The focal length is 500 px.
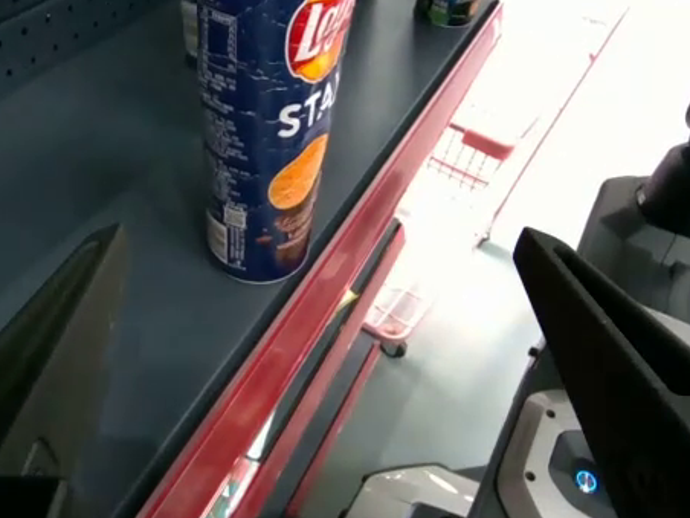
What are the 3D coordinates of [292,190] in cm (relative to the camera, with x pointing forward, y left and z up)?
(26.2, 2.9, 3.6)

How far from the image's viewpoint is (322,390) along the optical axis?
77.3 centimetres

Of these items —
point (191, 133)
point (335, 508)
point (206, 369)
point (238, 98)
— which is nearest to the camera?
point (238, 98)

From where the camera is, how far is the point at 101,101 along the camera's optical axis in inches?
16.01

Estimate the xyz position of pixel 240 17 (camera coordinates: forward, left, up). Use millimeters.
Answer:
(188, 40, 92)

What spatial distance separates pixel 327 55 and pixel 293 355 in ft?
0.584

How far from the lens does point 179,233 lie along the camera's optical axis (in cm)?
33.1

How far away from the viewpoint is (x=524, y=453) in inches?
16.28

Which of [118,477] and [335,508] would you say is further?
[335,508]

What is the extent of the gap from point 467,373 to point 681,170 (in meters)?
1.014

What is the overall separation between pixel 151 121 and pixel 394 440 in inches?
43.16

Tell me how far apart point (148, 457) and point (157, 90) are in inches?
12.58

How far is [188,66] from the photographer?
1.502 feet

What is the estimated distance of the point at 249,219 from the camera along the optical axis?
270 millimetres

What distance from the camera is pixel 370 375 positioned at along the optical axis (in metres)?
1.371

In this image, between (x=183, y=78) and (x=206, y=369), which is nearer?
(x=206, y=369)

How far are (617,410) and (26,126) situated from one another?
0.434 metres

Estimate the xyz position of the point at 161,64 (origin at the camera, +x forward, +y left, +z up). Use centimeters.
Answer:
(45.4, 17.4, 18.2)

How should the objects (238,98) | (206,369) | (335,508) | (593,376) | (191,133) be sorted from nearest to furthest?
(593,376) → (238,98) → (206,369) → (191,133) → (335,508)

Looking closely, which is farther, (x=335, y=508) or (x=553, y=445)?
(x=335, y=508)

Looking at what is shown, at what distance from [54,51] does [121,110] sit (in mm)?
93

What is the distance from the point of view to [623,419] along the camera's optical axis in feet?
0.302

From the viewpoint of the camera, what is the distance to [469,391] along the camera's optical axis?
55.94 inches
